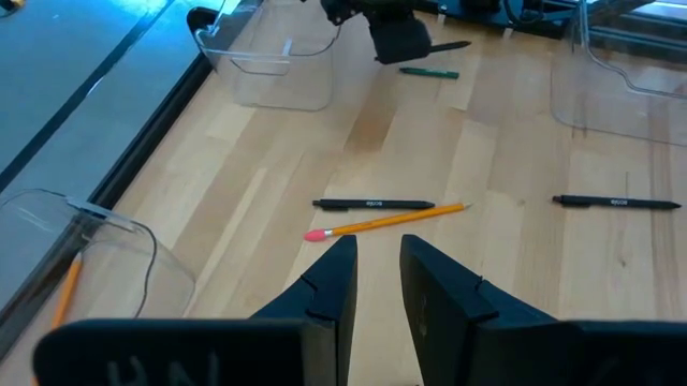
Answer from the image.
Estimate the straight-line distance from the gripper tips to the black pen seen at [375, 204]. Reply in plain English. Straight-line range from the fingertips to the black pen seen at [375, 204]: 31 cm.
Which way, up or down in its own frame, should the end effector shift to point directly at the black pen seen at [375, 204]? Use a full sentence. For pointing at the black pen seen at [375, 204], the required vertical shift in the gripper frame is down.
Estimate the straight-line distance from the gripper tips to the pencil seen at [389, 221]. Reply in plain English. Straight-line range from the fingertips to the pencil seen at [389, 221]: 30 cm.
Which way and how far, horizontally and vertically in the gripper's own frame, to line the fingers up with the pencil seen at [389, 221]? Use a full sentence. In the gripper's own frame, pointing the fingers straight at the pencil seen at [389, 221] calls for a shift of 4 cm right and 11 cm down.
